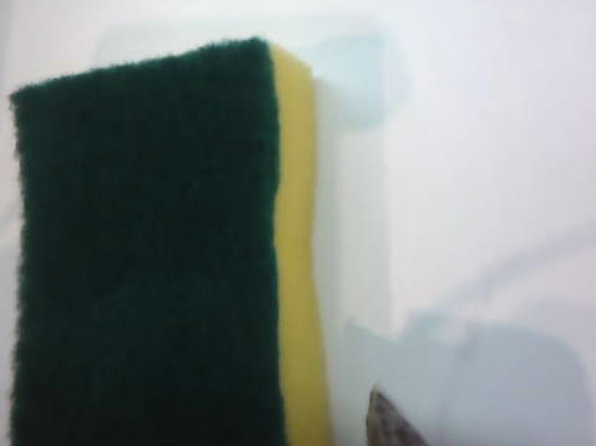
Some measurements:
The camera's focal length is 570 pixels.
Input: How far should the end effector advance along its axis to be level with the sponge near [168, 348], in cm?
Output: Estimated 2.1cm.
